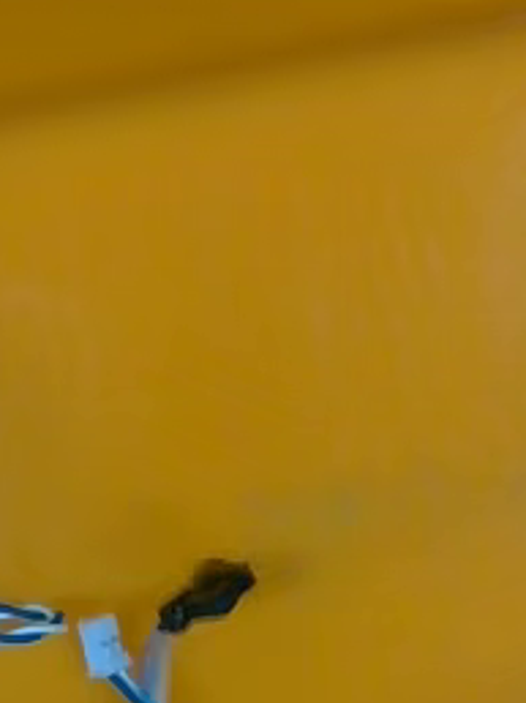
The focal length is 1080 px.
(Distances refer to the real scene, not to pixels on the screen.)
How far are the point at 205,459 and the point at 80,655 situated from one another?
0.03m

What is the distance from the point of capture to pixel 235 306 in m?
0.15

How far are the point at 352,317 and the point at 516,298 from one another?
23 mm

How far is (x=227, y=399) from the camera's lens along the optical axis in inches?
6.08

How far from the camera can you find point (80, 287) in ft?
0.50

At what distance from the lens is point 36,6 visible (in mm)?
133

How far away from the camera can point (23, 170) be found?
0.503 ft

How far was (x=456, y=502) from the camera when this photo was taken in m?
0.15

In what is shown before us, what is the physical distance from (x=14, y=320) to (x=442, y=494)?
0.216 feet

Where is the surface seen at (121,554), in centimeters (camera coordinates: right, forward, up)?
(-2.1, 15.4, -3.0)

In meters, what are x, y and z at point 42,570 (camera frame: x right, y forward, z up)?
(-0.032, 0.153, -0.032)

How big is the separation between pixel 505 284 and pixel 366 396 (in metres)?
0.03

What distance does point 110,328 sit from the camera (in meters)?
0.15

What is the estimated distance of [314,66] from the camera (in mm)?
154

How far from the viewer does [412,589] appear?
0.15 meters

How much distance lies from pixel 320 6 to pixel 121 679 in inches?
3.73

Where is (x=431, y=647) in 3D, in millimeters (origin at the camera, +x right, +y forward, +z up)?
(25, 155, -44)
